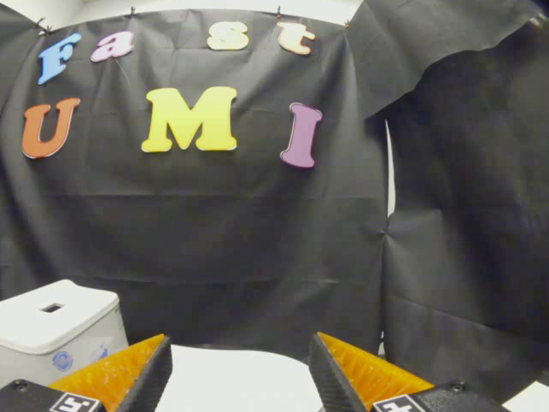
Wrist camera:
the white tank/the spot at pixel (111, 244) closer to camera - The white tank.
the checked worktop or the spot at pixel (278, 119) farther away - No checked worktop in this image.
